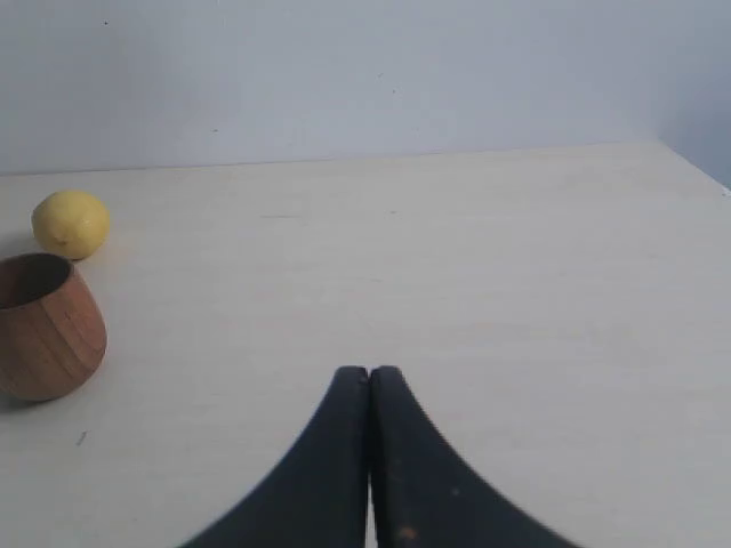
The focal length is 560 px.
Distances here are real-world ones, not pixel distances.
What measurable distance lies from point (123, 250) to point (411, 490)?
1.622 feet

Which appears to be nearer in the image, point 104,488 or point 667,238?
point 104,488

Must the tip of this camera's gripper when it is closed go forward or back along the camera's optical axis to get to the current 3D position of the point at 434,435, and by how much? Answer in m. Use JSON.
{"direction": "back", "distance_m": 0.032}

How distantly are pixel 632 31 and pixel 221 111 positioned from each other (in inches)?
18.20

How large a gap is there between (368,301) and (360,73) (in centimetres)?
30.3

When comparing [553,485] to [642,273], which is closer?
[553,485]

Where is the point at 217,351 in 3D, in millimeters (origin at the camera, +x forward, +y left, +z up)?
(395, 102, -70)

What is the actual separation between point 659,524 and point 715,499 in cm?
3.7

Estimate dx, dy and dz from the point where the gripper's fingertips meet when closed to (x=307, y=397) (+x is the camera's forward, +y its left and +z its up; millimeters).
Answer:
(237, 37, -59)

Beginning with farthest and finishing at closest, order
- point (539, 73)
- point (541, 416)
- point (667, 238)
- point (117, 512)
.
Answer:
point (539, 73) > point (667, 238) > point (541, 416) > point (117, 512)

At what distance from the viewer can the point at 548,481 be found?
30.5 centimetres

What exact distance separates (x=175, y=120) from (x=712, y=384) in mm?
571

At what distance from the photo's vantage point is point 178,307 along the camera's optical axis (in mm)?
439

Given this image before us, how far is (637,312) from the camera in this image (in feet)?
1.389

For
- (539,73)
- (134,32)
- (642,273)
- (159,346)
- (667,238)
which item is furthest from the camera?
(539,73)

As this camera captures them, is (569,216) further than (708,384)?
Yes

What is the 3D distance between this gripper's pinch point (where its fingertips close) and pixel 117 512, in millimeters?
239

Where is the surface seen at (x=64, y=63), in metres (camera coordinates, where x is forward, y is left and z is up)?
(0.605, 0.318, 0.201)

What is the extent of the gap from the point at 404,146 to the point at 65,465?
0.489m

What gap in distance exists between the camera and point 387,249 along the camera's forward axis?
50.3cm

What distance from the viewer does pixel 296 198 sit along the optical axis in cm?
59.4

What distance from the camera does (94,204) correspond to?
0.489m

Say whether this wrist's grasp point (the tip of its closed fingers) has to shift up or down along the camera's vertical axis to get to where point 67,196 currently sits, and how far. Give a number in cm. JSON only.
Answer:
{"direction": "up", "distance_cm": 8.0}

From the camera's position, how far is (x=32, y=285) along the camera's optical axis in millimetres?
373

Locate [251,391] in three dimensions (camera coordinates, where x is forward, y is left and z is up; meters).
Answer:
(0.363, 0.072, -0.089)

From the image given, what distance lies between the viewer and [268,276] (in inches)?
18.55

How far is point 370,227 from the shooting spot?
537 millimetres
